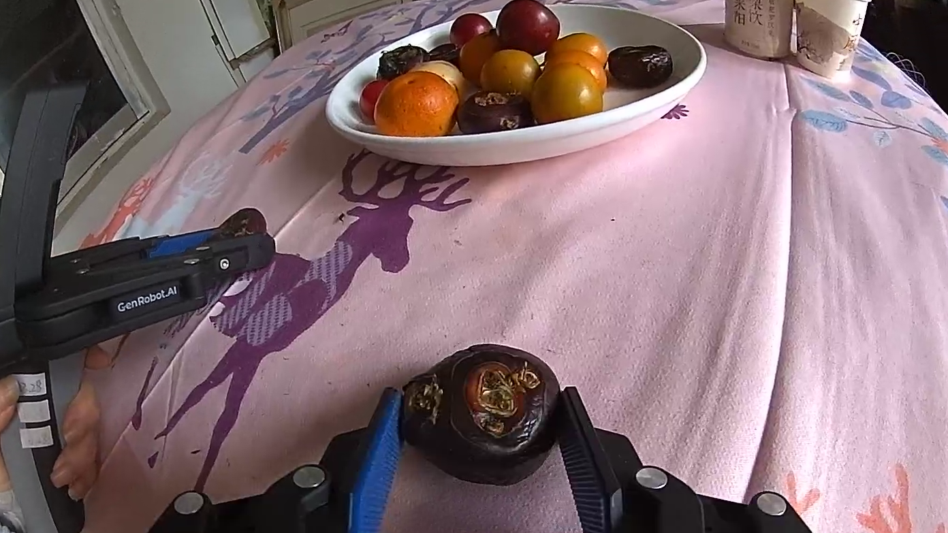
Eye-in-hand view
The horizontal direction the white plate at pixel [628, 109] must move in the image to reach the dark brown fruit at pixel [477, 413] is left.
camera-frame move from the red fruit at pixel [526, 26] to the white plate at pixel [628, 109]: 3.8 centimetres to the right, 7.6 centimetres down and 4.7 centimetres back
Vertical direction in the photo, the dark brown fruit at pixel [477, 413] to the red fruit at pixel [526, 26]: up.
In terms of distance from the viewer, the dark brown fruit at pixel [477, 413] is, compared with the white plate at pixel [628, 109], closer.
